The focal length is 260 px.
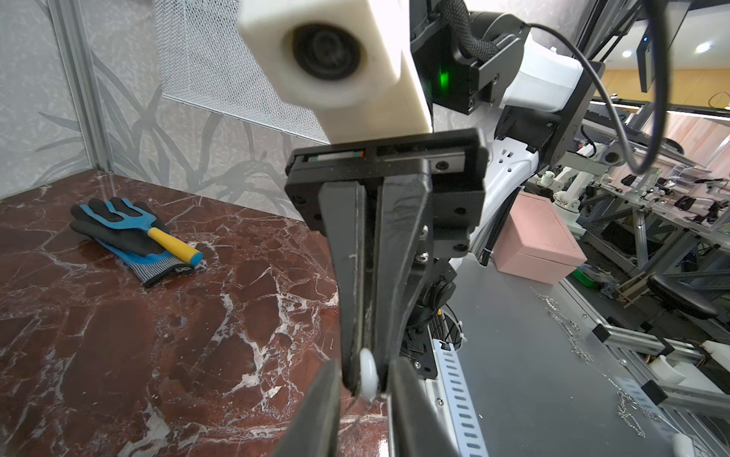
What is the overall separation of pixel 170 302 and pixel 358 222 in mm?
410

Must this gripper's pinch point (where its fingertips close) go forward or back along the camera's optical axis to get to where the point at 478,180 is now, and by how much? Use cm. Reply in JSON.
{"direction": "forward", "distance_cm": 3.0}

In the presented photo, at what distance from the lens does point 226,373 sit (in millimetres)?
324

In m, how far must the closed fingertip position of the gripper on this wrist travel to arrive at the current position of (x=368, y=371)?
0.006

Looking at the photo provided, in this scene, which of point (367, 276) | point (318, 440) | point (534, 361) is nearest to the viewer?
point (318, 440)

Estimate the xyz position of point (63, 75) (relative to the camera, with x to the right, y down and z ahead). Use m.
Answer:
(-0.645, -0.305, 0.550)

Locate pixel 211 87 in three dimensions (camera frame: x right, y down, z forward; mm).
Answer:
(-337, -288, 568)

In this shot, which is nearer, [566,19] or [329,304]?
[329,304]

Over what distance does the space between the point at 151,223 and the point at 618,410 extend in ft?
2.872

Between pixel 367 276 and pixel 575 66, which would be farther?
pixel 575 66

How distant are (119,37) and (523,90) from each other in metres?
0.784

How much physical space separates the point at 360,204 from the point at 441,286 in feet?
0.966

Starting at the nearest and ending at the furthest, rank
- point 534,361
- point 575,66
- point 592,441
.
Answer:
point 575,66 < point 592,441 < point 534,361

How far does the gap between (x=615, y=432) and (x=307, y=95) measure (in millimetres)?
620

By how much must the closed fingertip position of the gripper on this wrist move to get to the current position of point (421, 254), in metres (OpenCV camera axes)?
(0.030, -0.037, 0.038)

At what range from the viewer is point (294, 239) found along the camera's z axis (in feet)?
1.937

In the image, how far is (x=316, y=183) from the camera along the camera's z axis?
0.122m

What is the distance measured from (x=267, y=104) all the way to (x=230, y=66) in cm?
9.7

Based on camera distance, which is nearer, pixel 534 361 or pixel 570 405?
pixel 570 405

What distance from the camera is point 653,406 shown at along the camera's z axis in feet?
1.517

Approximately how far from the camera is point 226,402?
0.299m

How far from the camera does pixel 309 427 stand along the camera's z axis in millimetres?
64

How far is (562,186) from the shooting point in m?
1.135

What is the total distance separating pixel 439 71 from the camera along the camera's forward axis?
0.189m

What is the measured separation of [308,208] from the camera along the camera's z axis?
0.138 meters

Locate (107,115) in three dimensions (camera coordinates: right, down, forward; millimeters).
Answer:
(-620, -251, 619)

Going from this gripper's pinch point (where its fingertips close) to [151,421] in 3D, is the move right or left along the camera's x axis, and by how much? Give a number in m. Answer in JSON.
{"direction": "left", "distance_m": 0.223}
